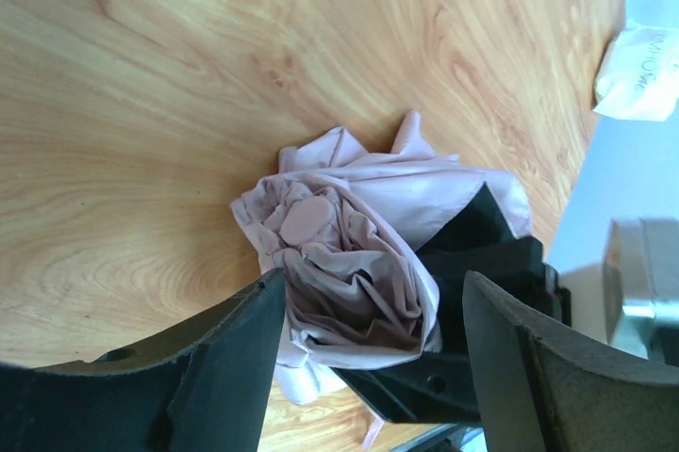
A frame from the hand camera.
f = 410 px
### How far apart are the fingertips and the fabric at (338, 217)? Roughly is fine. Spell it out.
three centimetres

